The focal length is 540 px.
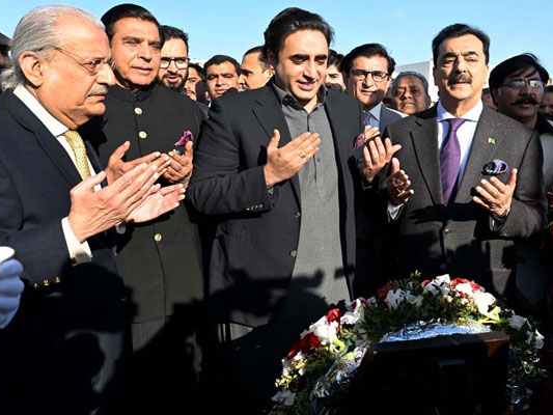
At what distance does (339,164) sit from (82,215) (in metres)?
1.69

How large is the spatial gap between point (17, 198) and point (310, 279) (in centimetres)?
170

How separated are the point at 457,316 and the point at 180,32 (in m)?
4.30

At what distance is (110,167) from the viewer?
9.37 ft

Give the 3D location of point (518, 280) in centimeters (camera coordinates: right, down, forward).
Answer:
(174, 53, 380)

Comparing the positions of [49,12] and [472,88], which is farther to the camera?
[472,88]

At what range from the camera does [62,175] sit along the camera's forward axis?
2386 millimetres

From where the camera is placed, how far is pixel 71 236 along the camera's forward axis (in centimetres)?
211

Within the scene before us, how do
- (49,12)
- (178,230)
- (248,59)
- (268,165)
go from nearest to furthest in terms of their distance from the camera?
(49,12) → (268,165) → (178,230) → (248,59)

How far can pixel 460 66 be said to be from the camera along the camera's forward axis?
3409 millimetres

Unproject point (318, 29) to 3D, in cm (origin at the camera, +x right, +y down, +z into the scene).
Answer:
(25, -108, 327)

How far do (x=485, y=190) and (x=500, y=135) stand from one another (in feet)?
2.00

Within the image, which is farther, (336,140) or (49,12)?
(336,140)

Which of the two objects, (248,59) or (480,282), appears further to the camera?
(248,59)

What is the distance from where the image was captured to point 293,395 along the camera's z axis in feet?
6.62

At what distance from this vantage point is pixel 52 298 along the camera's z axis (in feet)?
7.75

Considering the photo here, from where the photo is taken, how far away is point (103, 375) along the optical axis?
8.53 ft

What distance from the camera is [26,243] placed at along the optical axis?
6.81 feet

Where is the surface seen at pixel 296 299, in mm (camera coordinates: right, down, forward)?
(121, 557, 3274)

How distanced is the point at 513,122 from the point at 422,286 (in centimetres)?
168

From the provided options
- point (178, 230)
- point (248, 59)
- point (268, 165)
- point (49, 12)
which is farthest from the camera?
point (248, 59)

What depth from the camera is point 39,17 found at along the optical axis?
239 cm

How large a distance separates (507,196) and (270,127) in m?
1.40
